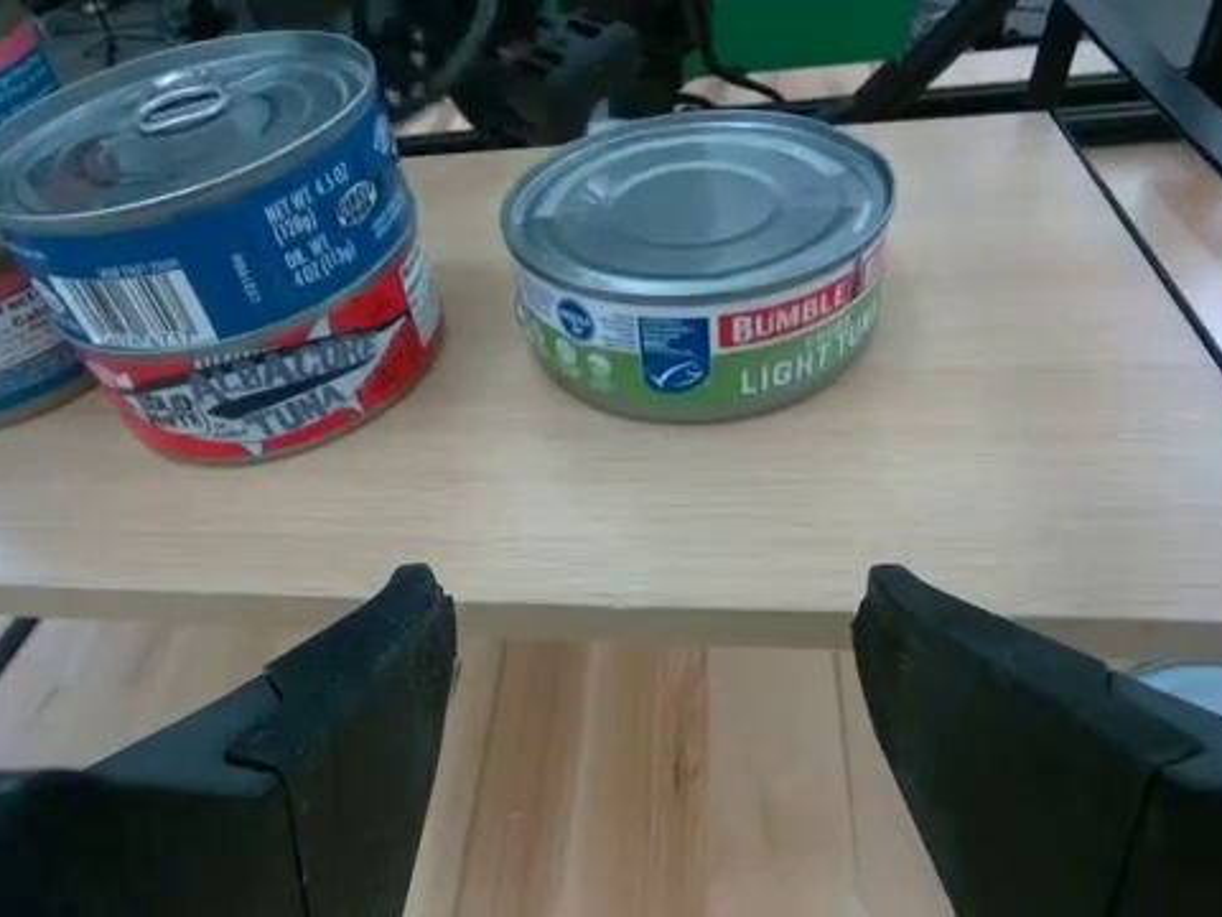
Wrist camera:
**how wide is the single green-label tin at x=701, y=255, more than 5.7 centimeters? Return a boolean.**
True

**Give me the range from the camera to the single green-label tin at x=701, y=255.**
Approximately 16.2 centimeters.

